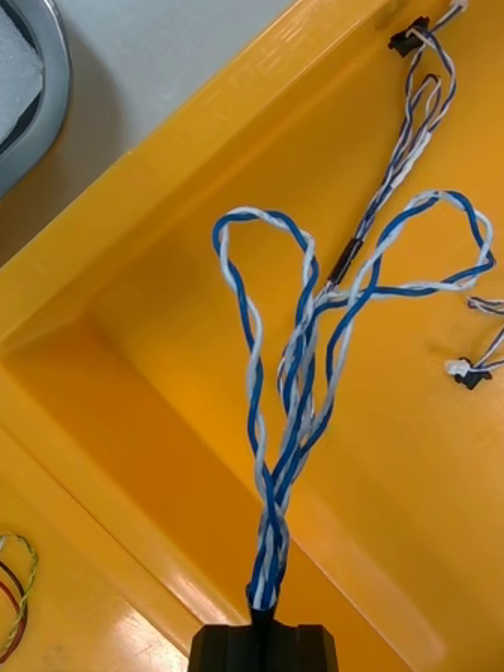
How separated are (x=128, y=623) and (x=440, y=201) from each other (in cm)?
24.7

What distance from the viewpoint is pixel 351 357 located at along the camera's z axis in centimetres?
24.5

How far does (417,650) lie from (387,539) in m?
0.067

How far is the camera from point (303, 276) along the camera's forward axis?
0.237m

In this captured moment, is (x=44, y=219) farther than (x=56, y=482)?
Yes

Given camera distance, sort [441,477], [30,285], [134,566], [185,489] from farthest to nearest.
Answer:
[441,477] → [185,489] → [134,566] → [30,285]

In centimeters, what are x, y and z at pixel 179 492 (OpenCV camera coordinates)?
(-2.8, 6.0, 22.6)

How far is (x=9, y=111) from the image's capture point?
230 mm

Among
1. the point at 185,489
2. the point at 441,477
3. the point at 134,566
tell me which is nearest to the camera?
the point at 134,566

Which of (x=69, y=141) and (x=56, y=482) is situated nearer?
(x=56, y=482)

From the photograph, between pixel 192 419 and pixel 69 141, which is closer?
pixel 69 141

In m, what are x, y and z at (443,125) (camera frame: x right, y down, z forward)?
(0.070, -0.077, 0.217)

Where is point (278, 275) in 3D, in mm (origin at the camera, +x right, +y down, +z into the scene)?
(11, -24, 239)

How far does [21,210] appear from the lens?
243 millimetres

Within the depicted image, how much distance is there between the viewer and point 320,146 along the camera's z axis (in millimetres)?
223

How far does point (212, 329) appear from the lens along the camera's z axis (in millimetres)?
248

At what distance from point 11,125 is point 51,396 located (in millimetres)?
109

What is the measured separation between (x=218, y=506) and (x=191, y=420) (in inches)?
1.56

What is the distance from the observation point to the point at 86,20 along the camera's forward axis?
22.1cm

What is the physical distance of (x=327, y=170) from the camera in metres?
0.225

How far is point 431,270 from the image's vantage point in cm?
23.2

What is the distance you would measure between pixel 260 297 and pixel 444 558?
0.489ft
